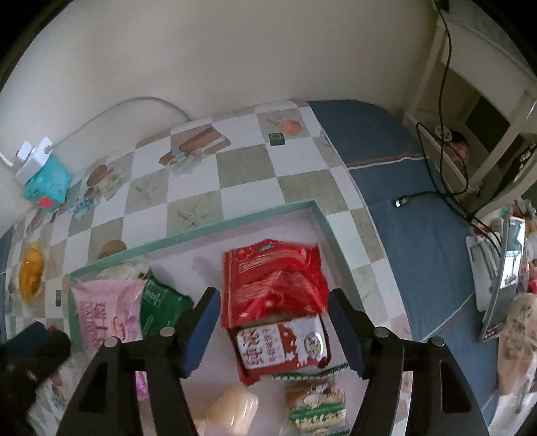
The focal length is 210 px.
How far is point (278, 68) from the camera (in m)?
0.243
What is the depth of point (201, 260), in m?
0.188
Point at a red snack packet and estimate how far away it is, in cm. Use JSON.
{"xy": [269, 277], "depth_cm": 14.7}
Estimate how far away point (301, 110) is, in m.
0.272
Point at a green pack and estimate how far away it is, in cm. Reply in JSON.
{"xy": [163, 305], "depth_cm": 14.7}
